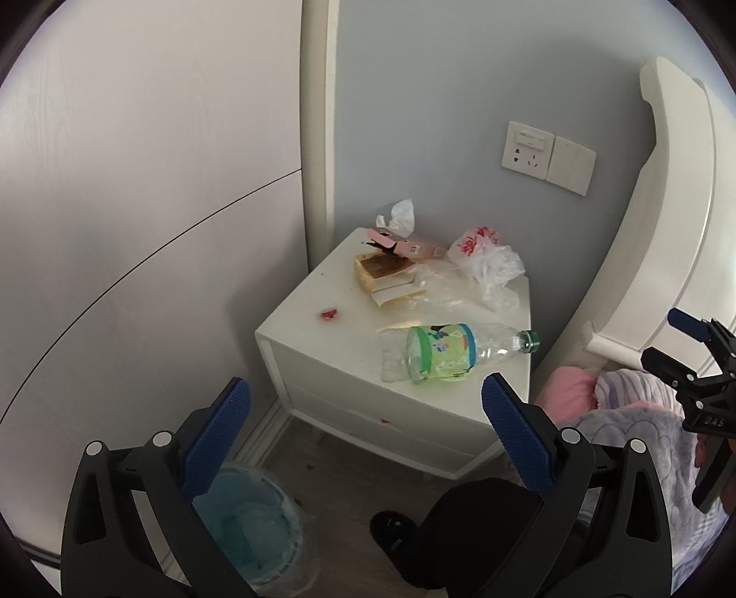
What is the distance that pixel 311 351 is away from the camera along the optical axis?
357 millimetres

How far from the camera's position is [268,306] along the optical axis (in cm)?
58.0

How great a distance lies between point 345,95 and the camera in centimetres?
43.2

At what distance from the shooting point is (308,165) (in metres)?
0.53

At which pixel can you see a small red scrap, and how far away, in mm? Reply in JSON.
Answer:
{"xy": [329, 314], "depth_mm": 401}

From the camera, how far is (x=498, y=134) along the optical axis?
1.219 feet

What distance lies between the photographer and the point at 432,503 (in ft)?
2.07

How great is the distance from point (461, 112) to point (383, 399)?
465 millimetres

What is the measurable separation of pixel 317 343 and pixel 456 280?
0.25m

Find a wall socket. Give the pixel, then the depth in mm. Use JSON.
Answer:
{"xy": [527, 147], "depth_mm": 358}

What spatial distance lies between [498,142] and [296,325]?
0.44m

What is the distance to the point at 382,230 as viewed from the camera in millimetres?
441

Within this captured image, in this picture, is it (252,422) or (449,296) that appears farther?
(252,422)

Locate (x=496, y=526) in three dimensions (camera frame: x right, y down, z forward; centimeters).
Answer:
(15.0, 24.9, 22.3)

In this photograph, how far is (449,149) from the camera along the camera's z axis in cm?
42.8

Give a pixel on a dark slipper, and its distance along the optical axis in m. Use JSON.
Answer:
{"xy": [395, 528], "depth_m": 0.539}

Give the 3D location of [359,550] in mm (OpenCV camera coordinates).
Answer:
(-12, 625, 529)

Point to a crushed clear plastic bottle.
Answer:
(453, 352)

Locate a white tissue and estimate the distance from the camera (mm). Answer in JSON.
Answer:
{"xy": [400, 213], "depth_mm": 533}

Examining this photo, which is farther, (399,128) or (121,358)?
(399,128)

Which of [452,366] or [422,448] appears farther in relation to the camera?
[422,448]

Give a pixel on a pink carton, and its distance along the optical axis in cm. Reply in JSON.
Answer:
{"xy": [405, 245], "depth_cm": 41.9}

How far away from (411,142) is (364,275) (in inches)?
10.45
